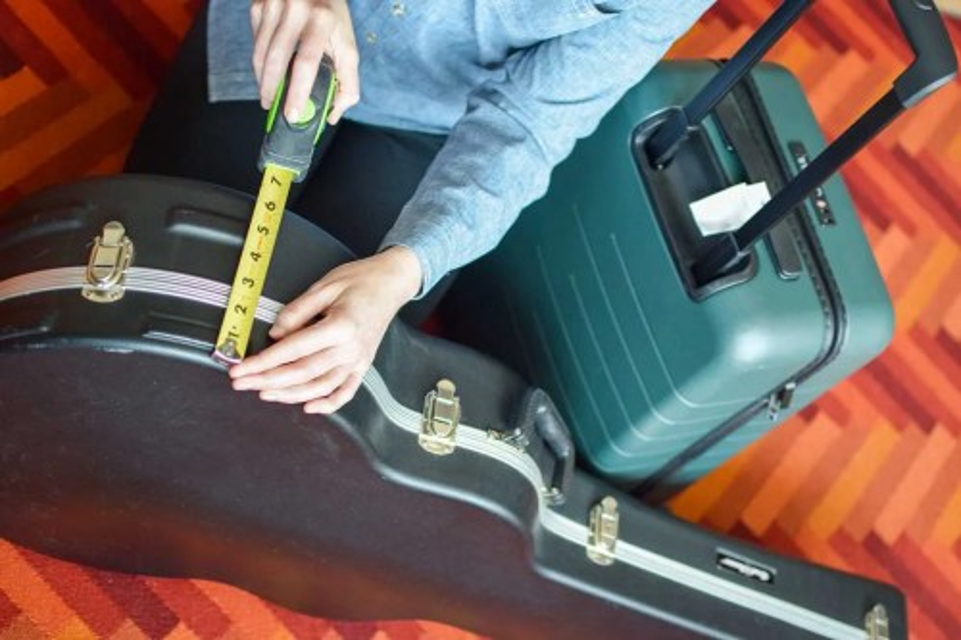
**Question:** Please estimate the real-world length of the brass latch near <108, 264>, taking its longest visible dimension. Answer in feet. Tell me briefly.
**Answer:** It's 0.2 ft long.

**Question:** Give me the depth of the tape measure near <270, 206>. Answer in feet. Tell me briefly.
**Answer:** Approximately 4.3 ft.

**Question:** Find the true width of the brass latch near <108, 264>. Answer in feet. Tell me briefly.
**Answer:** Roughly 0.1 ft.

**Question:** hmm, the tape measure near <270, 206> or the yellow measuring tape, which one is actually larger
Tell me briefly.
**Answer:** It'd be the tape measure.

